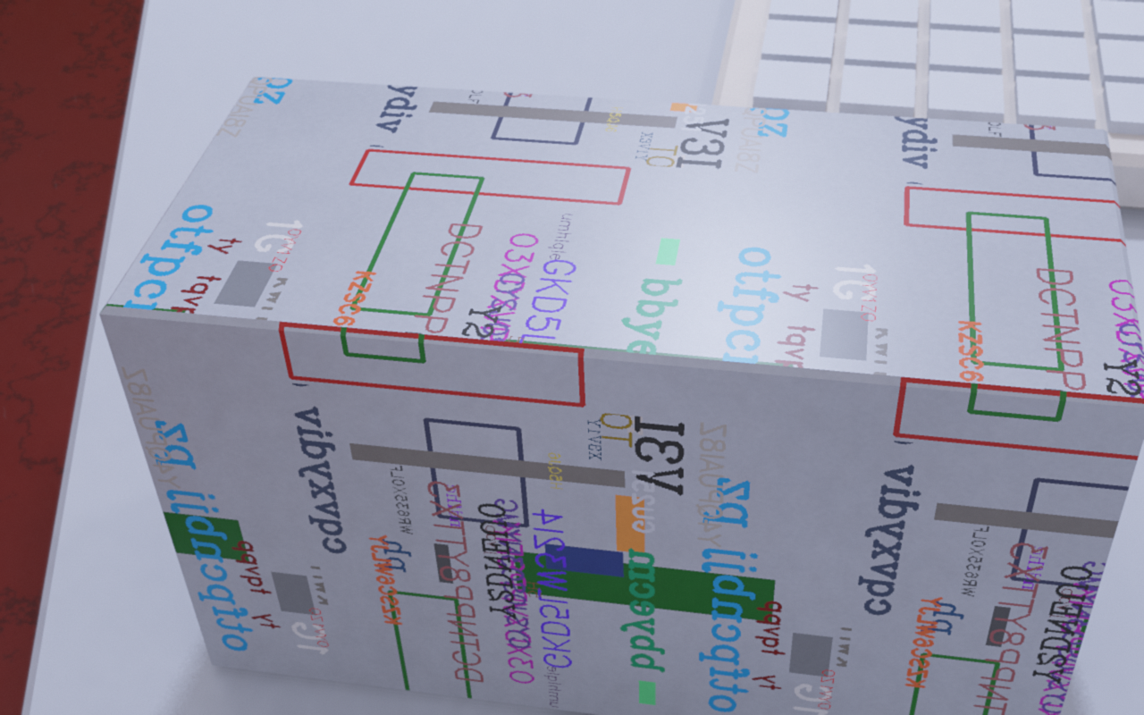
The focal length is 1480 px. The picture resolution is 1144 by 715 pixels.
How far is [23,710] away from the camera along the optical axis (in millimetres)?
234

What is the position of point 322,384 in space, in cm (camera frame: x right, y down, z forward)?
(-3.2, 0.3, 19.0)

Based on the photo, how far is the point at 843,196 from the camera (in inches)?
7.89

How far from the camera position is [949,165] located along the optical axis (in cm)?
20.5

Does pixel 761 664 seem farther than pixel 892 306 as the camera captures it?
Yes

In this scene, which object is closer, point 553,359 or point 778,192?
point 553,359

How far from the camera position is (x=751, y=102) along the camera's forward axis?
0.33 m

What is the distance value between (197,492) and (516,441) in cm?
5.0

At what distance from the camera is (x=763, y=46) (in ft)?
1.13

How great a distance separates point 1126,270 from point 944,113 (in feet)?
0.47

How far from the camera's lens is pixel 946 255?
0.623ft

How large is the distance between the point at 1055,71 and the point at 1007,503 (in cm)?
17.9

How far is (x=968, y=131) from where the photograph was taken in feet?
0.69

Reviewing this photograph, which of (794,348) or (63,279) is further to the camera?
(63,279)

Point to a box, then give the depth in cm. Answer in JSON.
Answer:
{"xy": [639, 399], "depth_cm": 18.2}

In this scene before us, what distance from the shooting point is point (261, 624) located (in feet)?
0.74

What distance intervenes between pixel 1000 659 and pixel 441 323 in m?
0.09

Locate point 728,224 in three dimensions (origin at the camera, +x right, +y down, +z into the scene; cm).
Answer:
(2.1, -1.8, 19.6)
